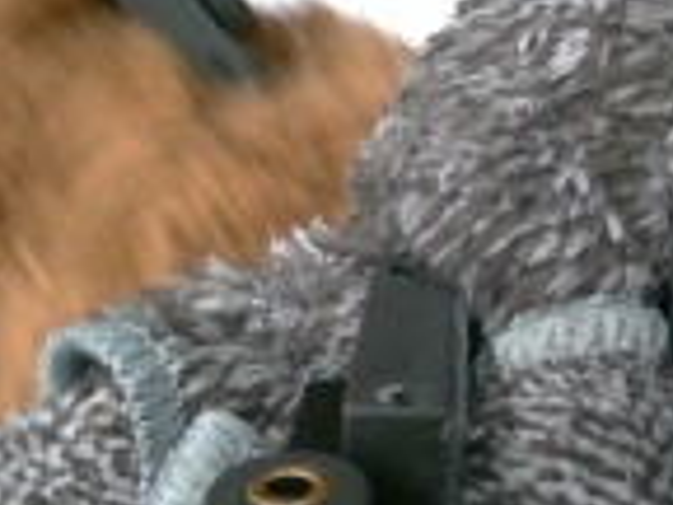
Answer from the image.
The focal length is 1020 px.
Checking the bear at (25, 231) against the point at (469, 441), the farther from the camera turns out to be the bear at (25, 231).
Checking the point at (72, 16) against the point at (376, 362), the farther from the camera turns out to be the point at (72, 16).
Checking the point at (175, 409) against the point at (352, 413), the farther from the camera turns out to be the point at (175, 409).
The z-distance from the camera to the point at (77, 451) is 0.093 m.
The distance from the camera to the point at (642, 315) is 0.089 m.
